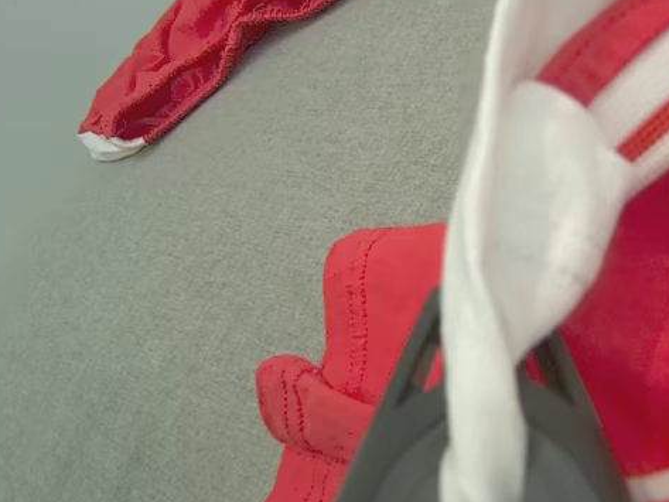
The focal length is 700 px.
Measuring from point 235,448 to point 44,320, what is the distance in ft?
0.679

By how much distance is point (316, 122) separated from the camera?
0.362 meters

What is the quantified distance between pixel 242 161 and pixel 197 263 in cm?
6.4

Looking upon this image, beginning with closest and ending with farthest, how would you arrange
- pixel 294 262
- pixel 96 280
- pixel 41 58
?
pixel 294 262 → pixel 96 280 → pixel 41 58

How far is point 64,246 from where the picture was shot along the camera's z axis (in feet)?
1.531

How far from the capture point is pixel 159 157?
0.454 meters

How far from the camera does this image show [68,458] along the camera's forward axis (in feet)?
1.119

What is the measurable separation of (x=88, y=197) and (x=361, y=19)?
217 mm

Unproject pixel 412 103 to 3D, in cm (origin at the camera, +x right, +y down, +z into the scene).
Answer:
(3.6, -6.8, 31.8)

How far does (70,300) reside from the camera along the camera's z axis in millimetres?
418

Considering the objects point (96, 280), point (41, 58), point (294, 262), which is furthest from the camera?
point (41, 58)

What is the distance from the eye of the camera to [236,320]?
0.308m

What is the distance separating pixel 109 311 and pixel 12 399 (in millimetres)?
77

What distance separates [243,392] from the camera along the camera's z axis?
27.9 cm

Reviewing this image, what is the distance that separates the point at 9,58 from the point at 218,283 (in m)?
0.662

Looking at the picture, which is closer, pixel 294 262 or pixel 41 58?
pixel 294 262

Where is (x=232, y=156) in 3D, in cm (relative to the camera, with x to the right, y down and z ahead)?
(-5.4, -5.2, 39.4)

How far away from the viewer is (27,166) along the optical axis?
2.897 feet

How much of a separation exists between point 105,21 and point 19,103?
0.153 m

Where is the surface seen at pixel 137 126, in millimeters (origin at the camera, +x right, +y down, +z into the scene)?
(-125, -81, 478)

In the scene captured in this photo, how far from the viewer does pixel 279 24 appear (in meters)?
0.470
